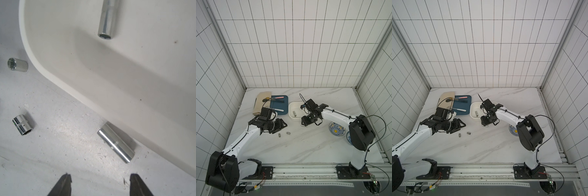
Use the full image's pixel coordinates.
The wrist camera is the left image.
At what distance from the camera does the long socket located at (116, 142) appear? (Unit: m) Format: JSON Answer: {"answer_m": 0.157}
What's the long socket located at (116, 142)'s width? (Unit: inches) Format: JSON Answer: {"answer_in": 0.6}
